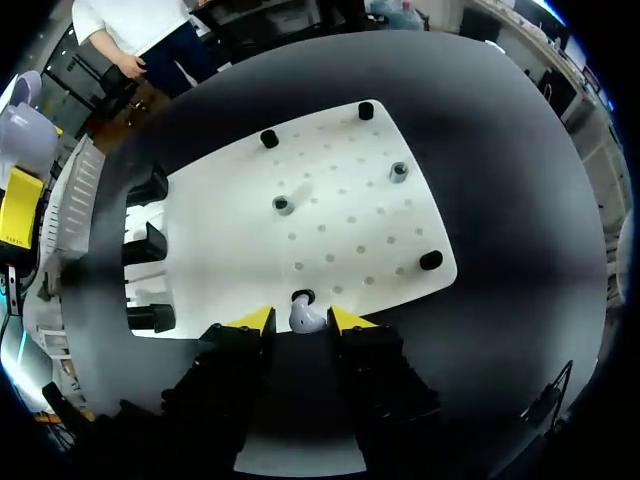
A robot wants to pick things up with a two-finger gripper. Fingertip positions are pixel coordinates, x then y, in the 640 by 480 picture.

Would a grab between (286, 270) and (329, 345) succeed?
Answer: Yes

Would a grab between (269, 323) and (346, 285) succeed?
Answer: Yes

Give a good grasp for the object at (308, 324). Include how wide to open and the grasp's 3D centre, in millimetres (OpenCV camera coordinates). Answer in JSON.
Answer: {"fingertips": [[280, 318], [337, 296]], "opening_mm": 36, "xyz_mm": [0, 43, 118]}

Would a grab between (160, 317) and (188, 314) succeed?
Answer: Yes

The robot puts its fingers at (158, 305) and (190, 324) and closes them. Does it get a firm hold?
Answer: Yes

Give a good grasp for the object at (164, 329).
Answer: [[169, 279], [182, 352]]

